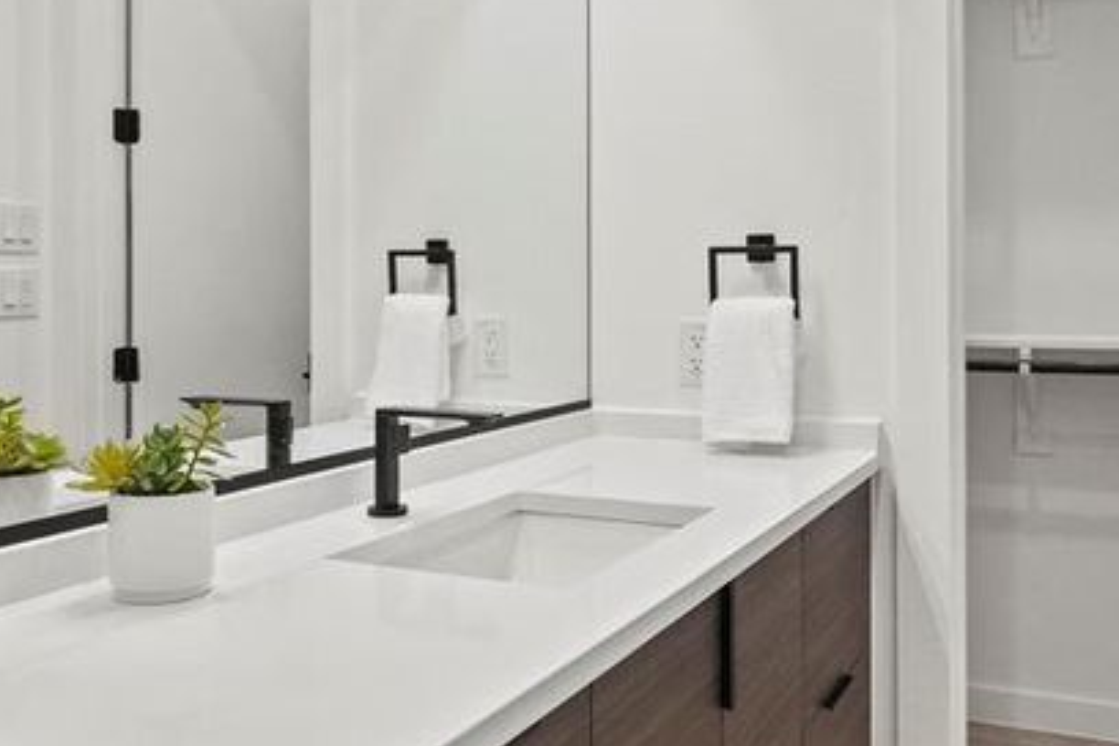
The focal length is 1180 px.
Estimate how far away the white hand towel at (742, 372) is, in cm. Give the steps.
Opposite edges: (748, 295), (747, 448)
Actual size ~ 25.4 cm
Apparent size = sqrt((748 - 747)**2 + (448 - 295)**2) = 153 px
Depth = focal length * actual size / apparent size = 1180 * 25.4 / 153 = 195.9 cm
